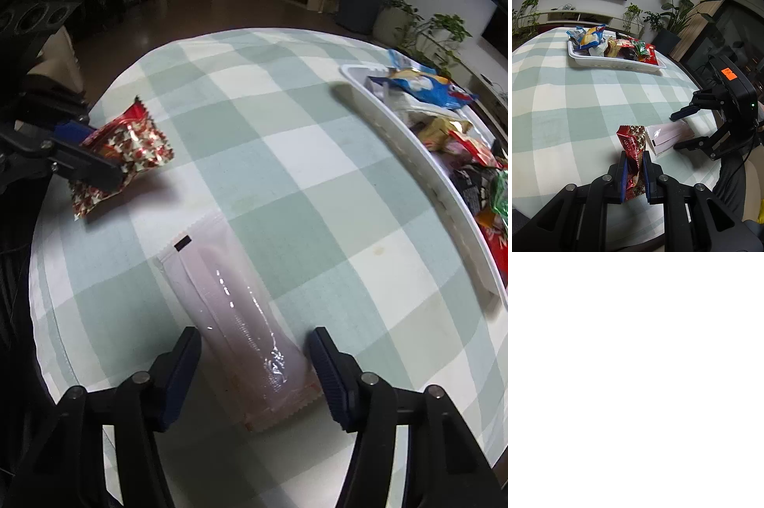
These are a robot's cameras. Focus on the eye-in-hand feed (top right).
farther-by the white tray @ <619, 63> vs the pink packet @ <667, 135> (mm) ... 48
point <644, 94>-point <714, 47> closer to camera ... point <644, 94>
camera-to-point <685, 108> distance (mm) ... 220
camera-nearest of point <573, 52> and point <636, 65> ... point <573, 52>
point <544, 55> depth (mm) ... 192
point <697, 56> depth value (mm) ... 2259
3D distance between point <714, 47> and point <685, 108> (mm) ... 3071
